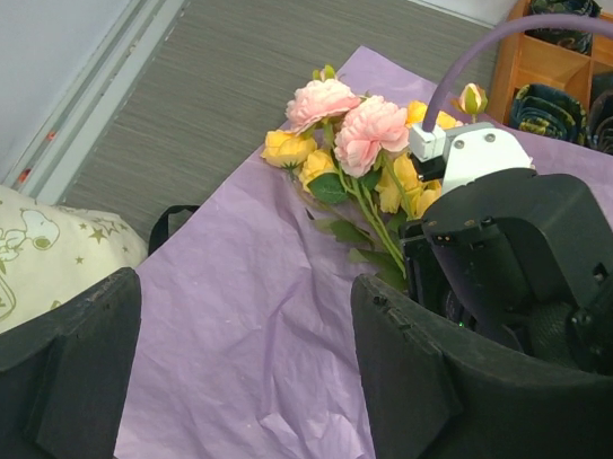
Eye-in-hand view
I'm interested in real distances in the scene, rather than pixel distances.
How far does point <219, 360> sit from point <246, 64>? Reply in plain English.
About 35.9 cm, straight-line.
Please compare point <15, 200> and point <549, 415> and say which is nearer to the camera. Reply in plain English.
Point <549, 415>.
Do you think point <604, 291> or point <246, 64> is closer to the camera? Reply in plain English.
Point <604, 291>.
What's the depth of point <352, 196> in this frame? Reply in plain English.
49.7 cm, roughly.
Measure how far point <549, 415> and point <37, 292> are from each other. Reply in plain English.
34.9 cm or so.
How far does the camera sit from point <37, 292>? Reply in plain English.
Depth: 32.7 cm.
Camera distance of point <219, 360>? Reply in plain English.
Looks like 36.9 cm.
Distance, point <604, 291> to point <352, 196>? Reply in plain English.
roughly 29.8 cm
